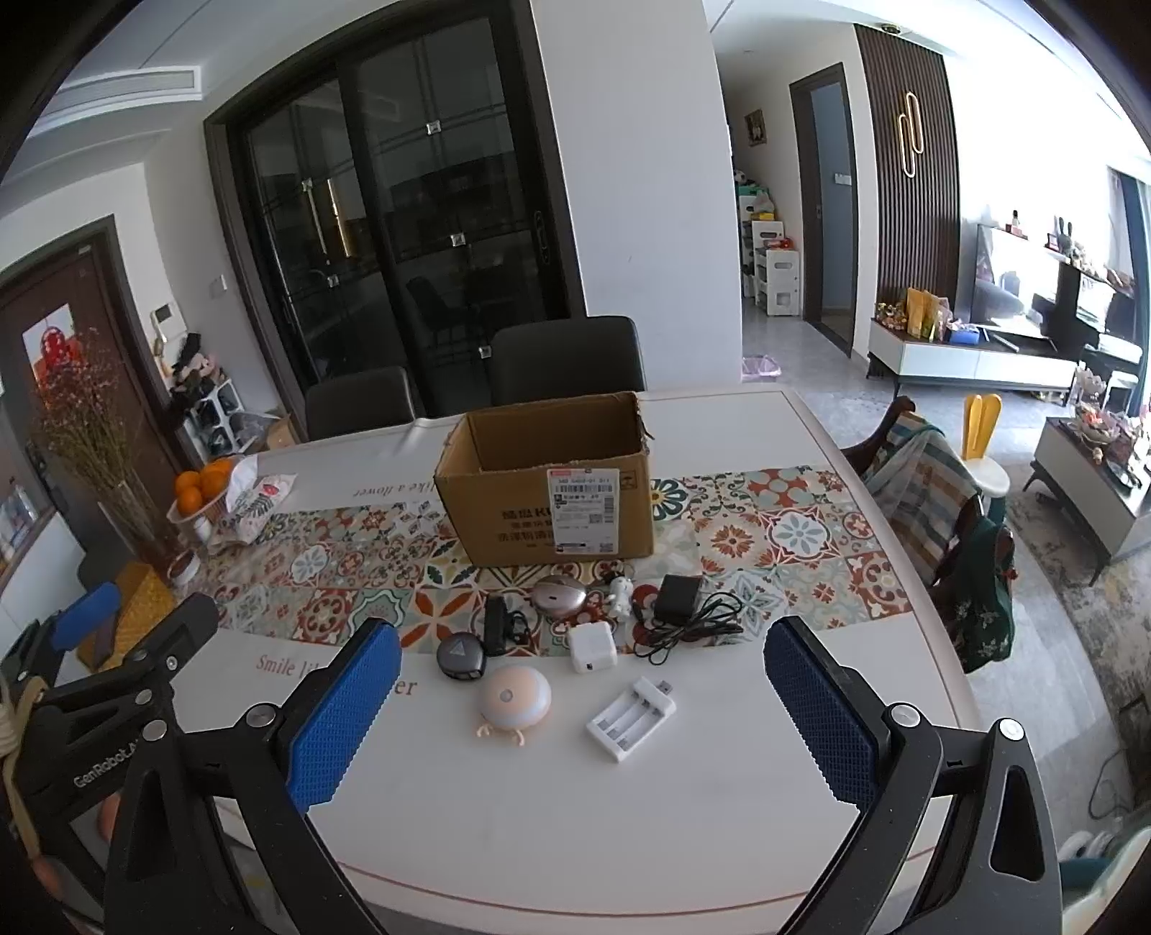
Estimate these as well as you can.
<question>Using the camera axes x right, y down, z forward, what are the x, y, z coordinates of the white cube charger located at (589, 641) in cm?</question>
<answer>[0.7, 14.5, 42.6]</answer>
